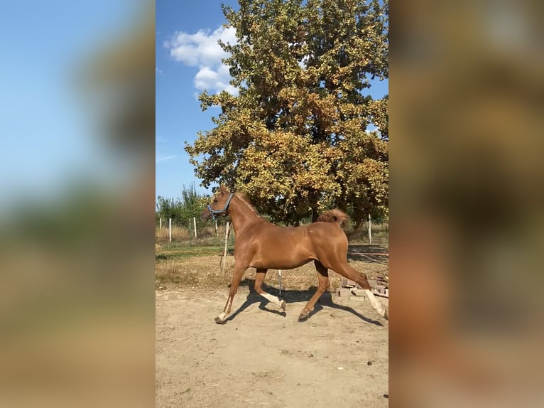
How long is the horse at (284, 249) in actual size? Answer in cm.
Approximately 252.0 centimeters.
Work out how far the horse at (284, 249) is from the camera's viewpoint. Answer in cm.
Roughly 466.6 centimeters from the viewpoint.
